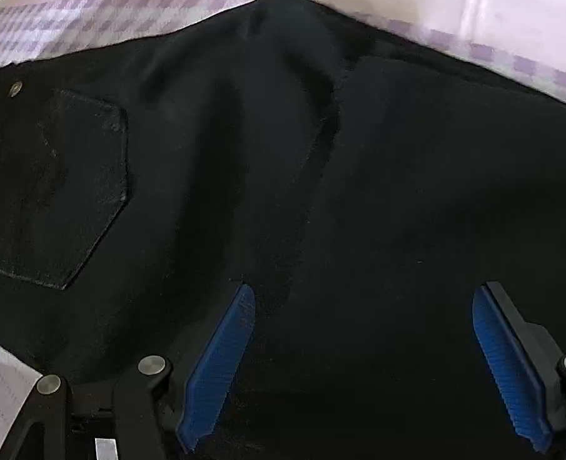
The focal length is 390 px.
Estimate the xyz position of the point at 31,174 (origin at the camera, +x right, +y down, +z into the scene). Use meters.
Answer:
(-0.172, -0.030, 0.217)

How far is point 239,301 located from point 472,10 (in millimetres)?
207

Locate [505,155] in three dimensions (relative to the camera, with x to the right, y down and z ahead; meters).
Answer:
(0.098, -0.032, 0.149)

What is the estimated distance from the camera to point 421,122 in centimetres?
16.2

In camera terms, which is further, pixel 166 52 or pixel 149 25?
pixel 149 25

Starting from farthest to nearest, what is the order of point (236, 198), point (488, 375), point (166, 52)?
1. point (166, 52)
2. point (236, 198)
3. point (488, 375)

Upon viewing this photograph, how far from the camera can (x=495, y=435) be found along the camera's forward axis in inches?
4.83

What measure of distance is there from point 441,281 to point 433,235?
20 millimetres

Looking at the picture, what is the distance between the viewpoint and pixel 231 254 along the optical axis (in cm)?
17.1

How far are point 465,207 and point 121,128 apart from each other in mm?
187

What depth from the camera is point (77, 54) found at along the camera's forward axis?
0.742 ft

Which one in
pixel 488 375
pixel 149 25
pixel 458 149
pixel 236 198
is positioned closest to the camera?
pixel 488 375

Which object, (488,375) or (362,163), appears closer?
(488,375)

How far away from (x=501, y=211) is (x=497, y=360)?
0.085 m

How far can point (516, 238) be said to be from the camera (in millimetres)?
140

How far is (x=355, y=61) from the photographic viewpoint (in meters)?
0.174

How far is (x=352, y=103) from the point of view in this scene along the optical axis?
0.173 metres

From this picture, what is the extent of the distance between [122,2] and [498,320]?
1.105 feet

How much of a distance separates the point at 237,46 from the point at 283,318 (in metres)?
0.141

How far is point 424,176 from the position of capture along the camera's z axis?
0.515ft

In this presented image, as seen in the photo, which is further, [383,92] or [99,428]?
[383,92]

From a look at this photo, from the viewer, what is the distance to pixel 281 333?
0.514 ft

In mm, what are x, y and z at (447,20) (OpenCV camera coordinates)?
(91, -121, 184)
